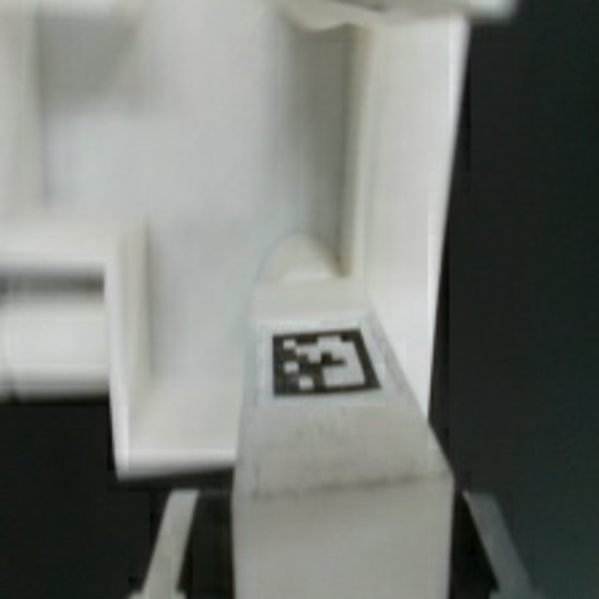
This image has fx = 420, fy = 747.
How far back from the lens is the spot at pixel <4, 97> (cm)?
Around 11.9cm.

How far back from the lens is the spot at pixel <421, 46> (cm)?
Around 11.1cm.

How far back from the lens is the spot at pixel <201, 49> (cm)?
Around 13.3cm.

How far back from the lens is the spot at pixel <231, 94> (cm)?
Around 13.5cm.

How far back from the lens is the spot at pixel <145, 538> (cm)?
Around 15.9cm.

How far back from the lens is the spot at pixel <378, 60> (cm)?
Around 11.1cm.

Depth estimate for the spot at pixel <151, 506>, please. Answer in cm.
Around 15.7cm.

